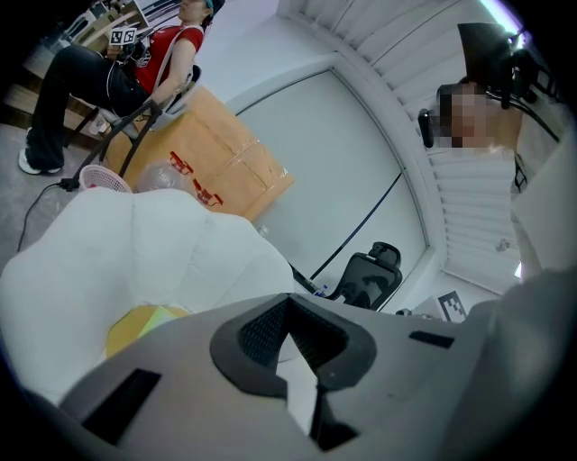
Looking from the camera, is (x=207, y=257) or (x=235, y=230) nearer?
(x=207, y=257)

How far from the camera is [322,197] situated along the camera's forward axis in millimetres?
1319

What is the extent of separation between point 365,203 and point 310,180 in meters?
0.743

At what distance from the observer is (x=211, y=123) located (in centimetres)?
75.2

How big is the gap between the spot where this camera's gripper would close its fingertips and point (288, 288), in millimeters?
449

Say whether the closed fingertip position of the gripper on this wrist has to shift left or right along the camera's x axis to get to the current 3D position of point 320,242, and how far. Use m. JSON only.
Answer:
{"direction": "right", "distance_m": 0.334}

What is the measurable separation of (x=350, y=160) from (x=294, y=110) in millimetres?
800

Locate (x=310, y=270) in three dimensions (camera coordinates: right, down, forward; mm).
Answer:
(246, 453, 1410)

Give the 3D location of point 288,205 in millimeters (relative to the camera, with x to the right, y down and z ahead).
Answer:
(11, -215, 1252)

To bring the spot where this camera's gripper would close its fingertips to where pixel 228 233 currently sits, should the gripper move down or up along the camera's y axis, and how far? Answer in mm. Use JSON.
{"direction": "up", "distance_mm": 36}

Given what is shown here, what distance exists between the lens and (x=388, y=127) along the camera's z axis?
1295 millimetres

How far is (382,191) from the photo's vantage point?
1500mm

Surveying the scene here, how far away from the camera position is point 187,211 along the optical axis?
342 mm

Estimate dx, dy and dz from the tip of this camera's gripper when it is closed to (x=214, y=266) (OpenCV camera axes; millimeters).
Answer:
(-242, 66, 282)

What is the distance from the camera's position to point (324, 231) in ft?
4.526

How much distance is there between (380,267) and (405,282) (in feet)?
6.720

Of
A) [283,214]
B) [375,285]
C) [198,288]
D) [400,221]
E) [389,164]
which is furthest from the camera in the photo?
[400,221]

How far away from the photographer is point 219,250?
40.8 centimetres

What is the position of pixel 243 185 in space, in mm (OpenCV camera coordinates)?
(-305, -298, 894)

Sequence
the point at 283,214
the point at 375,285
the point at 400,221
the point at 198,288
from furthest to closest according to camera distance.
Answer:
1. the point at 400,221
2. the point at 283,214
3. the point at 375,285
4. the point at 198,288

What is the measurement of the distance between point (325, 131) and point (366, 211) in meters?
1.020

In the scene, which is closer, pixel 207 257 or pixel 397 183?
pixel 207 257

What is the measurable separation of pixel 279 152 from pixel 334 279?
4.870 ft

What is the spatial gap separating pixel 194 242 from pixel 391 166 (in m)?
2.241

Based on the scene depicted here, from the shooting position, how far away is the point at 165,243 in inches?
11.16

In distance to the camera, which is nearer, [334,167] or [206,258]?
[206,258]

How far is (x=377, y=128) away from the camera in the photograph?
1.367 meters
